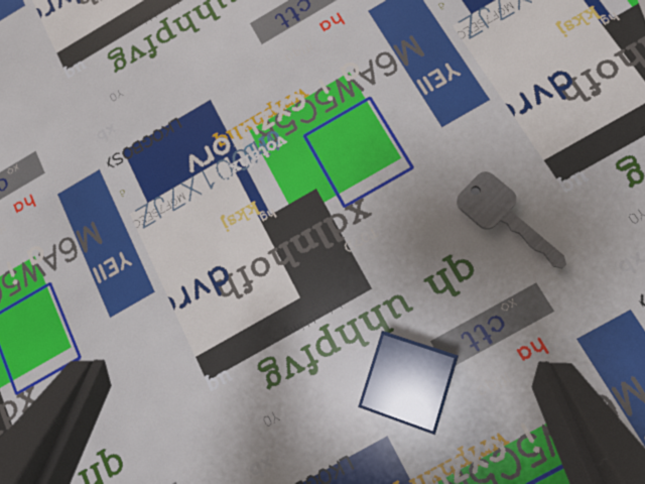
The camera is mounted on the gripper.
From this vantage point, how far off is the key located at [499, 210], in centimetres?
23.8 centimetres

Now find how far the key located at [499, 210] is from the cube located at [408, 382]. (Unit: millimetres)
82 millimetres

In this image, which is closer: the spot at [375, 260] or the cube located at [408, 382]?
the cube located at [408, 382]

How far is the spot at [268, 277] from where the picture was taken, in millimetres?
254 millimetres

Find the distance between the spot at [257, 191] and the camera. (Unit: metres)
0.263 metres

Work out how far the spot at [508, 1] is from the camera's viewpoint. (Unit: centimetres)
25.7 centimetres

